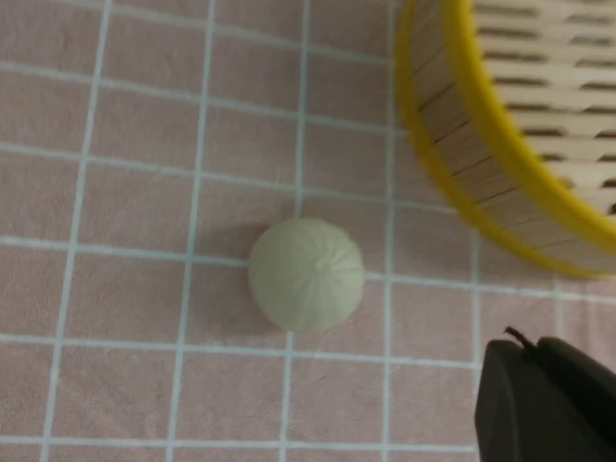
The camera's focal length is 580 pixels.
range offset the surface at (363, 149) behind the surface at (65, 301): 5.8 centimeters
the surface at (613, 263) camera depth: 28.1 centimeters
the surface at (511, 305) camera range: 30.1 centimeters
